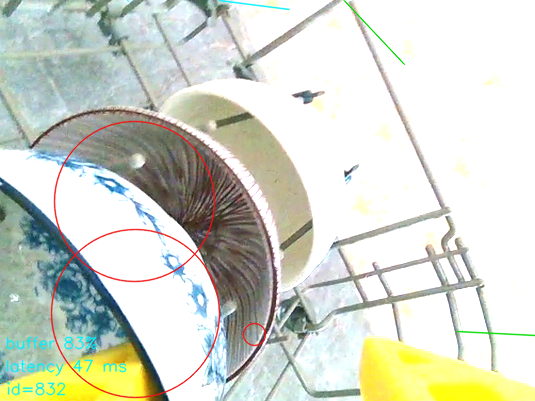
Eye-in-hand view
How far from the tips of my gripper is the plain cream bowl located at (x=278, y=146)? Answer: 11.6 cm.
